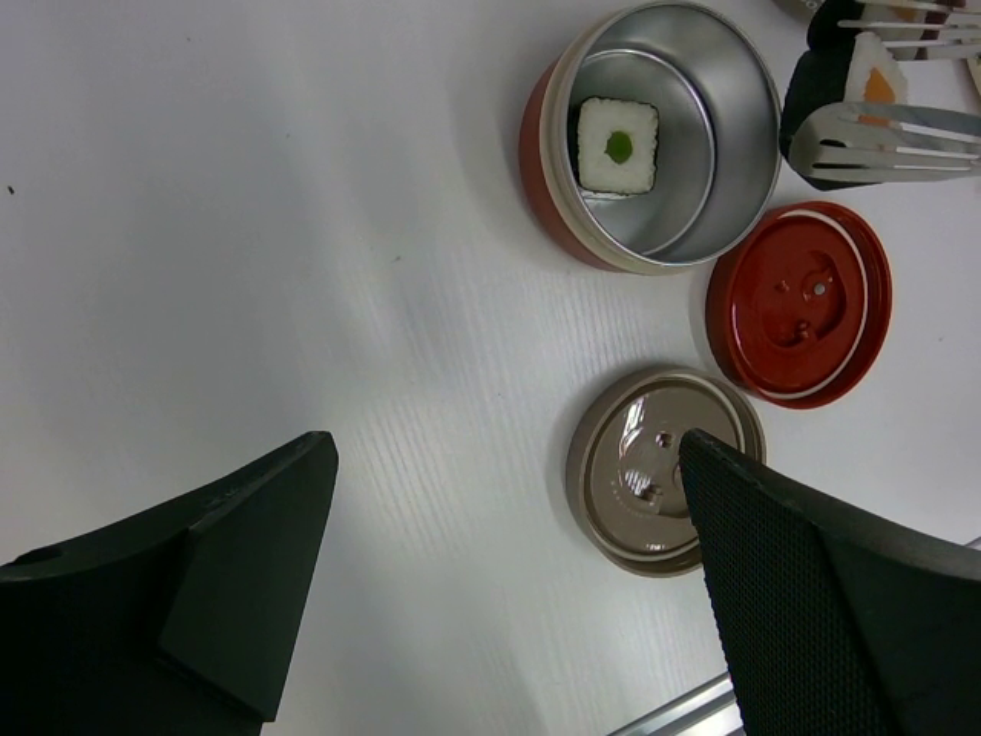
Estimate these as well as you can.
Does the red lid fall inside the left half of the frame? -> no
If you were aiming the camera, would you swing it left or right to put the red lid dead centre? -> right
